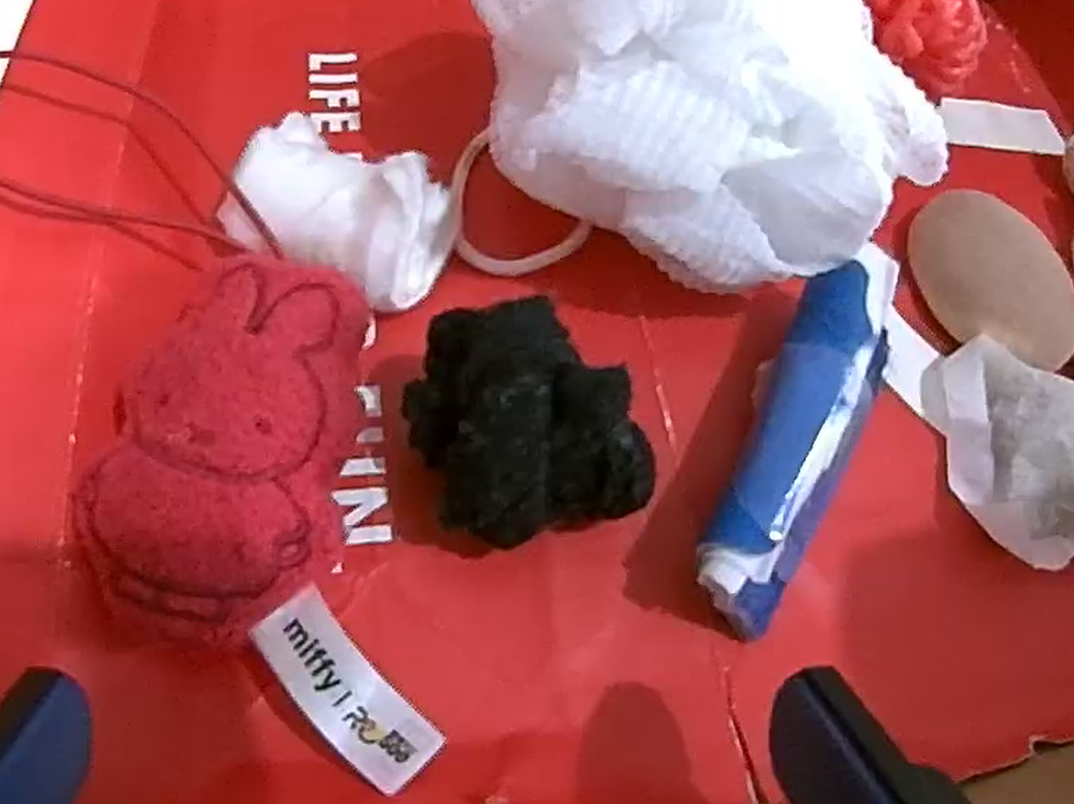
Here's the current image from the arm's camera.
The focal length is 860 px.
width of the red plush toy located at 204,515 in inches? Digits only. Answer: 1.4
